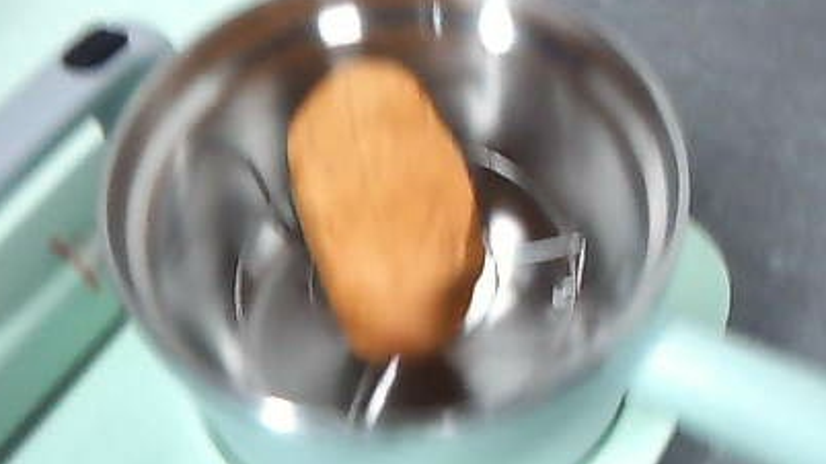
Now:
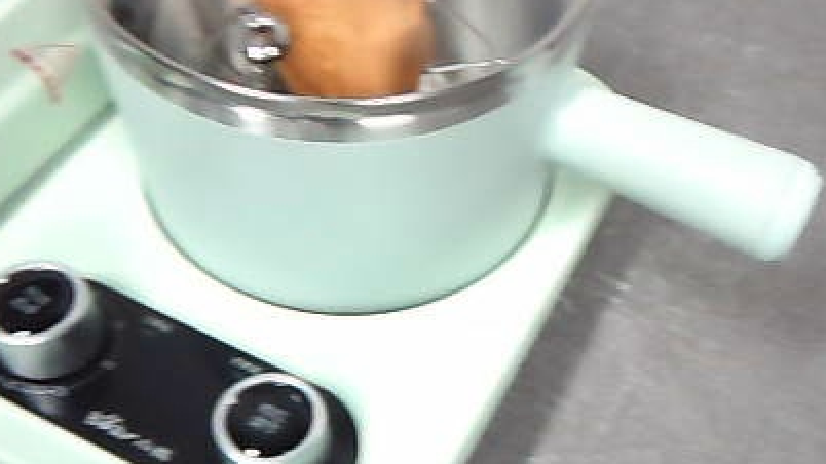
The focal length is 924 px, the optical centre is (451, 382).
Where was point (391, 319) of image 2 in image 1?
out of view
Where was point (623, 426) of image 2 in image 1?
out of view
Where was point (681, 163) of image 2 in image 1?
[784, 425]
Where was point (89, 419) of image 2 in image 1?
out of view
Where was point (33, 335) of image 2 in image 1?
out of view
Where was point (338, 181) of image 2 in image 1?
[381, 459]
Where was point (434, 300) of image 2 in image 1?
out of view
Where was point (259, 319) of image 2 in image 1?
out of view
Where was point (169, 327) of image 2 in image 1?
out of view
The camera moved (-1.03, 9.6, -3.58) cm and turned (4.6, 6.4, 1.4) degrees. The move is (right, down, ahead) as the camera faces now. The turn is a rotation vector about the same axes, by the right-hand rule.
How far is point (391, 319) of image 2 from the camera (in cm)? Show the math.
In image 1: out of view, so can't triangulate
Estimated depth ≈ 31.9 cm
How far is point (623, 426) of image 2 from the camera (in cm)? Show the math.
In image 1: out of view, so can't triangulate
Estimated depth ≈ 36.7 cm
